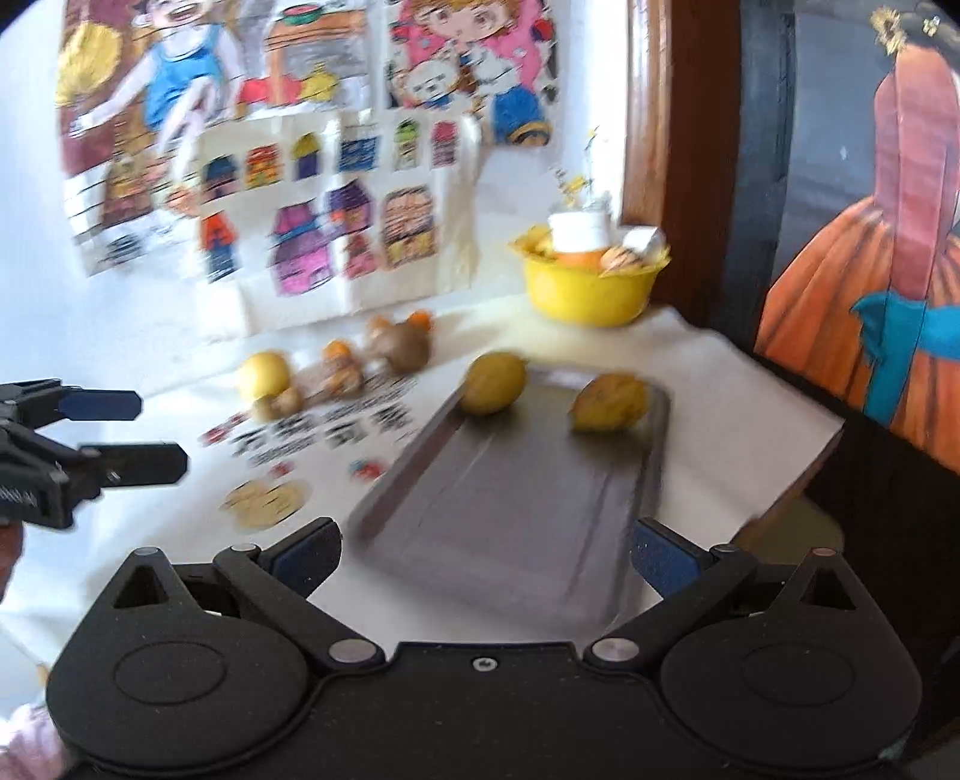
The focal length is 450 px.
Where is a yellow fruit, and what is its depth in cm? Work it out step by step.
Position in the image: (495, 380)
Edges: (463, 384), (525, 384)
Span in pixels = 525 − 463 = 62 px
Physical span ≈ 5.8 cm
Depth = focal length × physical span / span in pixels = 450 × 5.8 / 62 = 42.1 cm
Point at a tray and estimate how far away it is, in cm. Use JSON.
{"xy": [511, 513], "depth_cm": 33.2}
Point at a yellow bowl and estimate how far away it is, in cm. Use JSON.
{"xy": [575, 296], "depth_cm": 54.0}
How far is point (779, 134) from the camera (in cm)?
51.6
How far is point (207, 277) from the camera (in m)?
0.438
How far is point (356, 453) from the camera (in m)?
0.389
